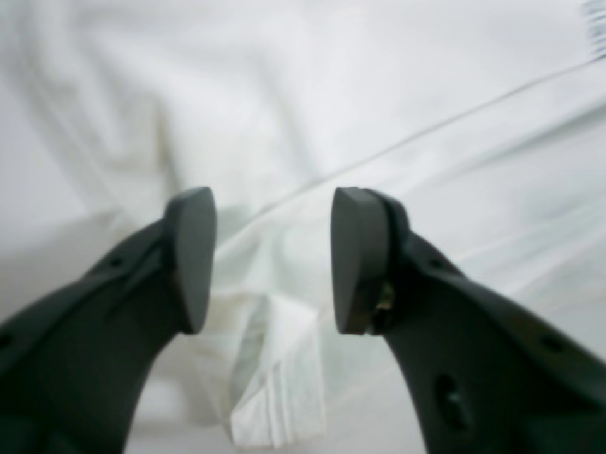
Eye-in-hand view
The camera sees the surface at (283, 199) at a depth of one hundred sixty-five millimetres.
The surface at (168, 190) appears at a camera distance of one hundred seventy-one millimetres.
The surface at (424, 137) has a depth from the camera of one hundred fifty-three millimetres.
